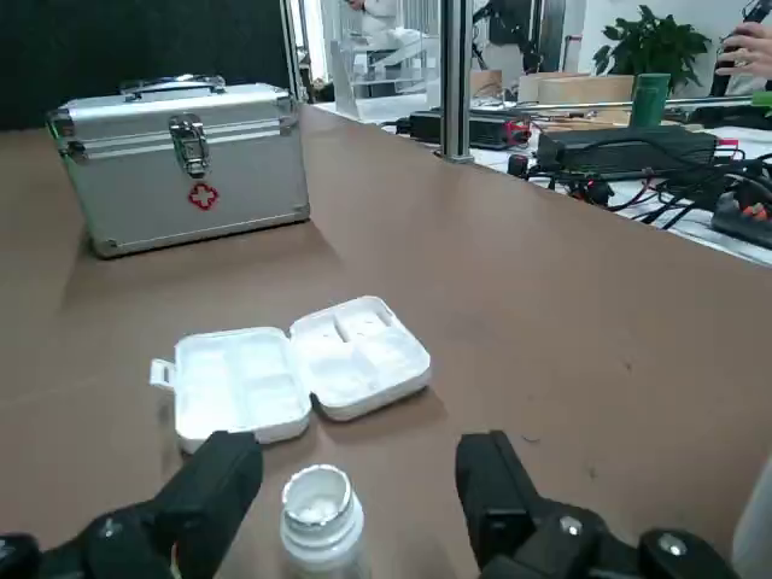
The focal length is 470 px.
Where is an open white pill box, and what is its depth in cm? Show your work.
Location: (297, 367)
Endpoints: (175, 401), (421, 346)
Span in pixels = √((421 − 175)² + (401 − 346)²) = 252 px
Real span ≈ 15.2 cm
Depth = focal length × real span / span in pixels = 470 × 15.2 / 252 = 28.3 cm
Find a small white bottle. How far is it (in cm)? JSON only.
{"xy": [321, 514], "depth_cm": 17.9}
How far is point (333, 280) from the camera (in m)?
0.452
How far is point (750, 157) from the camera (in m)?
0.765
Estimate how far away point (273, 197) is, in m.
0.565
